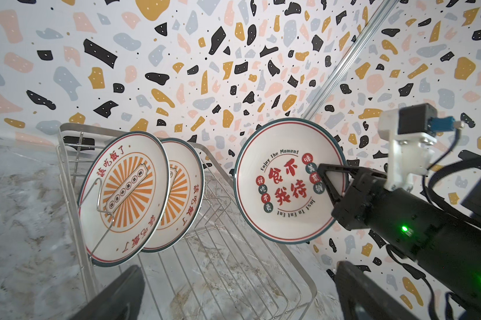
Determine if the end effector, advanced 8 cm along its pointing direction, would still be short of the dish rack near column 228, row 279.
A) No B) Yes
B
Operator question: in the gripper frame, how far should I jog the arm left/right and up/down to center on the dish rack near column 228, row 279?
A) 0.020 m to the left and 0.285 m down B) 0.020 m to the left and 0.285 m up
A
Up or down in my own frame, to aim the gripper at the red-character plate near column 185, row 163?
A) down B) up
A
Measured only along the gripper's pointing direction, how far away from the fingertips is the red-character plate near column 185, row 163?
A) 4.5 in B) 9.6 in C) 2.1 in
B
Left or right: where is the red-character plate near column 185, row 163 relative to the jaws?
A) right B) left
B
